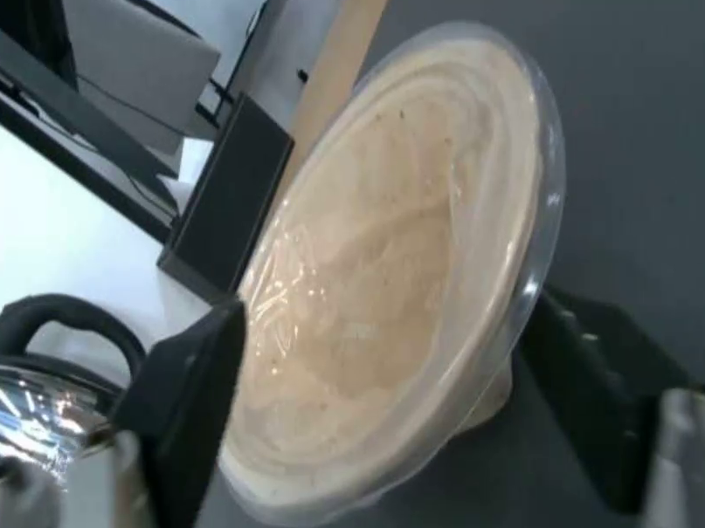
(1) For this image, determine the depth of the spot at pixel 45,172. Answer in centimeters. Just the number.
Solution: 54.4
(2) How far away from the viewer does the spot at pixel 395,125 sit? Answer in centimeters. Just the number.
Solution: 18.3
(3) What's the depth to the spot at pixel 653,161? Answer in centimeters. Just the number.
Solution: 14.5
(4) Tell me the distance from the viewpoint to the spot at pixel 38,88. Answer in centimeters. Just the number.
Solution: 64.4
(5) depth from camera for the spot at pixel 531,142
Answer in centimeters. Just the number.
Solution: 10.8
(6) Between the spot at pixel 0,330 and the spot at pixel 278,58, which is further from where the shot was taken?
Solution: spot at pixel 278,58
